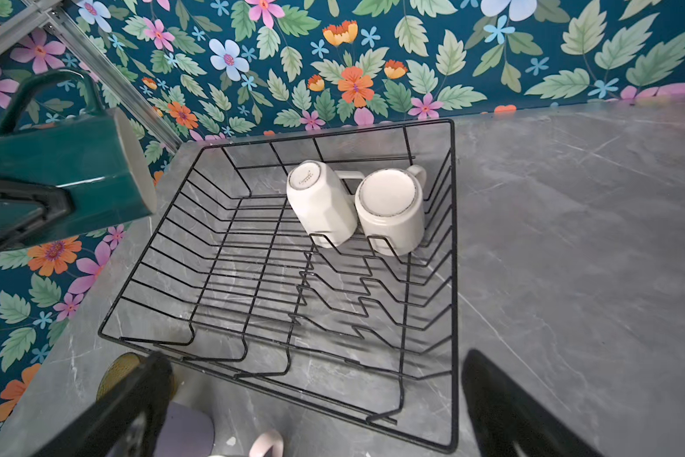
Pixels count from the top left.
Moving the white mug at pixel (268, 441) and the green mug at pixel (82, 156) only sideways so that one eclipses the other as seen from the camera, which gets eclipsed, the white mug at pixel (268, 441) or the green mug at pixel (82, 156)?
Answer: The white mug
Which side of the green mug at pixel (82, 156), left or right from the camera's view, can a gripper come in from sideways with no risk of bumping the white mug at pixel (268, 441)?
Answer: Left
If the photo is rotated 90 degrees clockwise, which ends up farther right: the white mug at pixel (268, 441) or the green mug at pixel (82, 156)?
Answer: The green mug
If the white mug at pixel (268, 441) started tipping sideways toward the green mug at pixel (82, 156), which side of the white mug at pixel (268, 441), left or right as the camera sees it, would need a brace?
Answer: Left
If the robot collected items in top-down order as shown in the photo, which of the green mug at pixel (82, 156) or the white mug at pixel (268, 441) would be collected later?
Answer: The white mug
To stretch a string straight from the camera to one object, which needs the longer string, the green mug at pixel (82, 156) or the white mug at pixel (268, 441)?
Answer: The white mug
